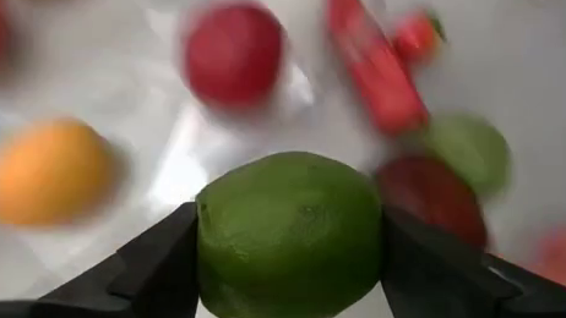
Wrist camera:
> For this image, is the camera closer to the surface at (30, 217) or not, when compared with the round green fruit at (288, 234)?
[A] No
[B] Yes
[A]
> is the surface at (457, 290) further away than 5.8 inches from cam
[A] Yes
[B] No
[B]
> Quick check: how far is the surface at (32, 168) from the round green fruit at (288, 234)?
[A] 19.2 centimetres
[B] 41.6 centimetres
[A]
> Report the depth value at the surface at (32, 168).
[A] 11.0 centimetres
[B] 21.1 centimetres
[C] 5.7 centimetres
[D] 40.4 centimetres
[B]
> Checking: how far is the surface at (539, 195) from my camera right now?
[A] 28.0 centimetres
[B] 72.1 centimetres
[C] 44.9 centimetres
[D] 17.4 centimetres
[A]
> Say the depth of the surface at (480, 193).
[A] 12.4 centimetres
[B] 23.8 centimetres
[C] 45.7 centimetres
[B]
